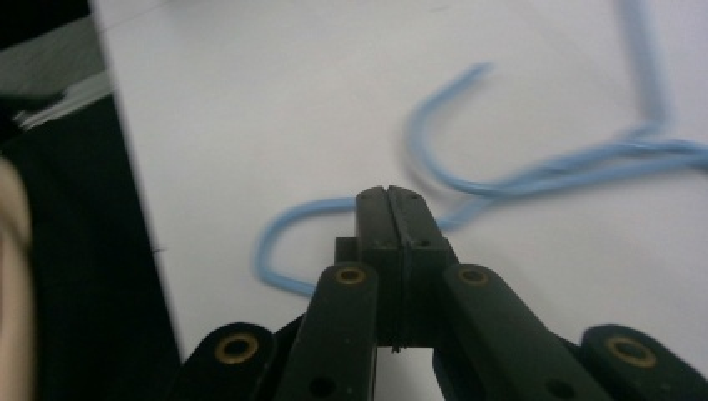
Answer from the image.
Input: The counter at pixel (x=276, y=101) vs point (x=393, y=371), which is nearer the lens?
Output: point (x=393, y=371)
Input: Distance between point (x=481, y=229) and the counter at pixel (x=276, y=101) please
Use m.
Output: 0.110
Input: Depth estimate for point (x=252, y=134), please. Use m.
Output: 0.167
Input: the depth at point (x=605, y=154) (m)?
Output: 0.141
Input: please estimate depth for point (x=42, y=137)
Use m.
Output: 0.300
Input: Depth of point (x=675, y=129) from the viewer (m)?
Output: 0.143
Input: Camera-to-point (x=172, y=22) range (m)?
Output: 0.205
